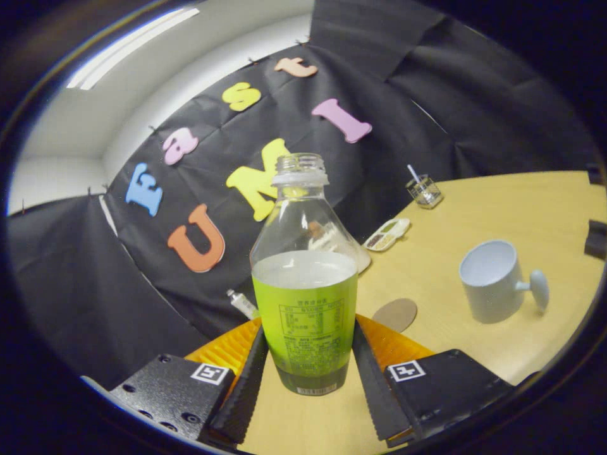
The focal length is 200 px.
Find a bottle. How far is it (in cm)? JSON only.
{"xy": [303, 272], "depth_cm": 9.6}
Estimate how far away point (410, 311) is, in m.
0.28
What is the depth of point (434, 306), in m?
0.25
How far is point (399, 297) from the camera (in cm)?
33.9
